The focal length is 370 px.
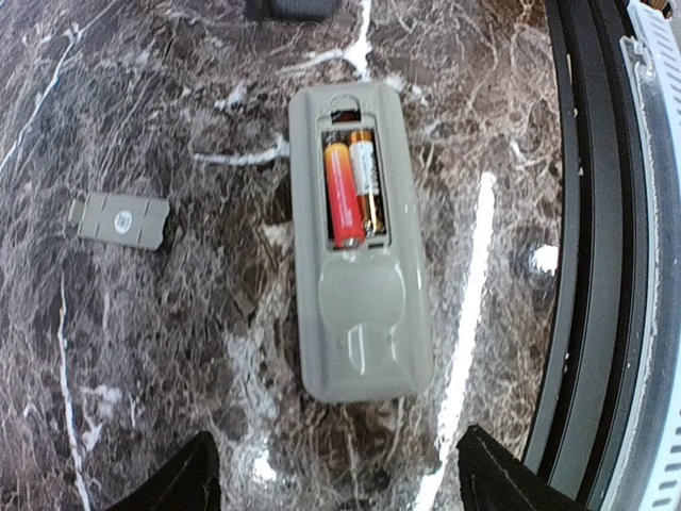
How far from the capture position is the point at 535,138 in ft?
0.510

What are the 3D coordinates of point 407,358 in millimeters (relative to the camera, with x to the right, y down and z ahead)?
(26, 35, 122)

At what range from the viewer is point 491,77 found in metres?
0.163

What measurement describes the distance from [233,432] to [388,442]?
2.59 inches

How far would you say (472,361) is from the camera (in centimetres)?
14.0

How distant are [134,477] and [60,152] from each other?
189 mm

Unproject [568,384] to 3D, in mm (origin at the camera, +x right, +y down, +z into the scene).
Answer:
(107, 57, 134)

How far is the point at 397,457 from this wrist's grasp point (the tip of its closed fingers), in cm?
5.7

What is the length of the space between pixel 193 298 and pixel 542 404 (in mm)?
162

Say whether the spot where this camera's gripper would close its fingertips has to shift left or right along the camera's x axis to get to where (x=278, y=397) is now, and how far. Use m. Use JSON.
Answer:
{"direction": "left", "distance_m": 0.025}

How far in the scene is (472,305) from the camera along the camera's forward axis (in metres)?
0.144

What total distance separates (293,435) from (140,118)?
17.9cm

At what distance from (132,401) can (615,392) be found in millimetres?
231

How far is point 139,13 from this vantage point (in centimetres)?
19.3

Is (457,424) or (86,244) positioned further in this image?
(86,244)

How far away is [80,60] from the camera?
190mm

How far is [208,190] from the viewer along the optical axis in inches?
6.37

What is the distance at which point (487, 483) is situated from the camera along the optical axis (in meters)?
0.071

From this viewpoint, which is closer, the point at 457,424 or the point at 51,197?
the point at 457,424

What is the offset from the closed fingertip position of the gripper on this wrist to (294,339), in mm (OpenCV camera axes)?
(-18, -20, 54)

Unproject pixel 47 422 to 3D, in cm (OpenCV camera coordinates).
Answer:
(-15.8, 9.2, 14.6)

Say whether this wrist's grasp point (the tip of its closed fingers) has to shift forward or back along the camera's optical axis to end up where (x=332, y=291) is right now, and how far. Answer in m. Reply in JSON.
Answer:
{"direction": "forward", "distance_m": 0.036}

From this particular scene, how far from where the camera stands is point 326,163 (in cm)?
13.8

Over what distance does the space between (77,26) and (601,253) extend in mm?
383
